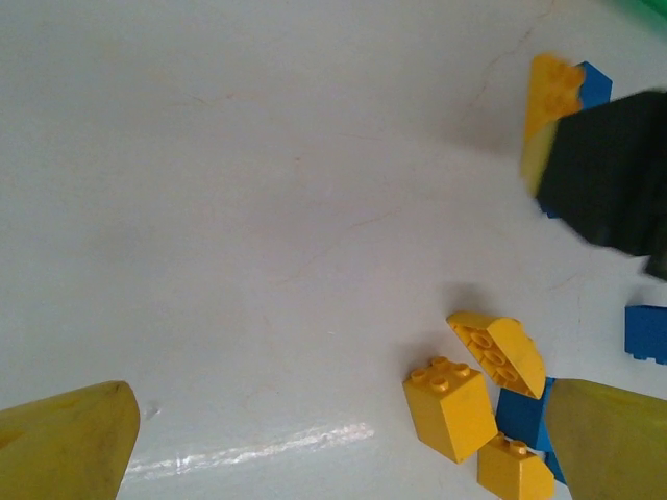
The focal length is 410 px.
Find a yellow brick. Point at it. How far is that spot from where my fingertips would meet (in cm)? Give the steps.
Where the fingertips would meet: at (340, 401), depth ≈ 9.4 cm
Yellow brick: at (513, 473), depth ≈ 23.7 cm
Forward = object depth - fingertip depth = 23.7 - 9.4 = 14.3 cm
Right of the fingertips ≈ 10.3 cm
Down from the fingertips ≈ 9.6 cm
Straight-line distance = sqrt(forward^2 + right^2 + down^2) = sqrt(14.3^2 + 10.3^2 + 9.6^2) = 20.1 cm
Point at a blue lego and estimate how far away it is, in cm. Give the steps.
Location: (644, 320)
Edges: (646, 305), (646, 358)
Span in the image = 358 - 305 = 53 px
Actual span ≈ 4.3 cm
Distance from the camera = focal length * actual span / span in the image = 410 * 4.3 / 53 = 33.3 cm
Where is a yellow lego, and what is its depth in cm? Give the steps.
Location: (445, 393)
Edges: (414, 420), (488, 398)
Span in the image = sqrt((488 - 414)^2 + (420 - 398)^2) = 77 px
Actual span ≈ 4.2 cm
Distance from the camera = focal length * actual span / span in the image = 410 * 4.2 / 77 = 22.4 cm
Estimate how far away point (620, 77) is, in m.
0.338
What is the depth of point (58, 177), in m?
0.156
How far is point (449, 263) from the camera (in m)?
0.249
